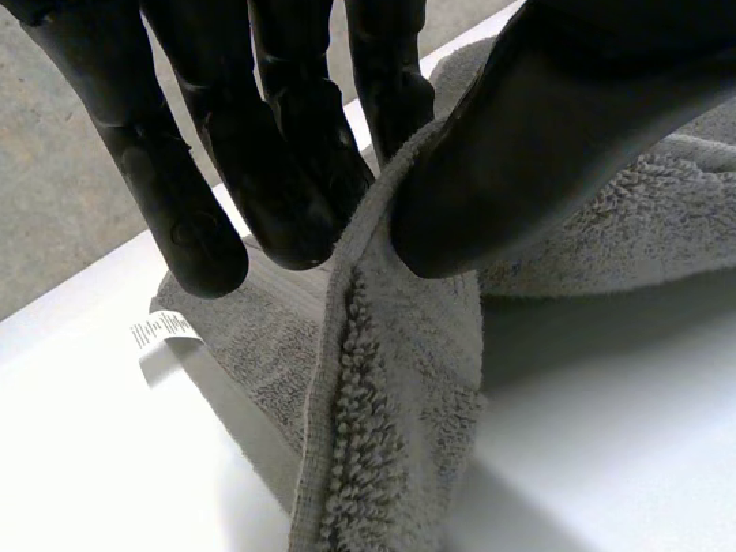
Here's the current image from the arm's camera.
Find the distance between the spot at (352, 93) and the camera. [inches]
It's roughly 29.6 in from the lens.
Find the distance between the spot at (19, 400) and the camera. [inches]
It's roughly 16.0 in from the lens.
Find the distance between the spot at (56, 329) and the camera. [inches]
It's roughly 20.5 in from the lens.
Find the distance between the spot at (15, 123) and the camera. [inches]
It's roughly 22.7 in from the lens.
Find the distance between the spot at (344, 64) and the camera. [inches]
It's roughly 29.0 in from the lens.
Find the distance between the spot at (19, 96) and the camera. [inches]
It's roughly 22.5 in from the lens.
